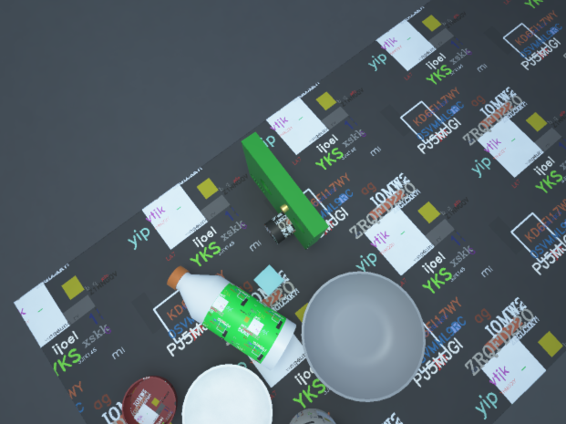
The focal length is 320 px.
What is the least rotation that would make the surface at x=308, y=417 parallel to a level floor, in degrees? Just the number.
88
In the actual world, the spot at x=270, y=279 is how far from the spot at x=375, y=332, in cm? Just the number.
16.4
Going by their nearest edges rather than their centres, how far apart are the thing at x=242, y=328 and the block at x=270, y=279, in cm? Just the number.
1.2
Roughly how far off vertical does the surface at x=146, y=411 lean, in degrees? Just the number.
90
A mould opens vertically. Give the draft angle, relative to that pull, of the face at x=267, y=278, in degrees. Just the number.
90
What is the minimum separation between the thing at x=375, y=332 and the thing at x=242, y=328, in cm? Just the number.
0.7
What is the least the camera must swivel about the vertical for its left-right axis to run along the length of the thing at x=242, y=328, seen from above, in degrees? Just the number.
32
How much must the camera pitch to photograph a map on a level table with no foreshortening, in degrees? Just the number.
13
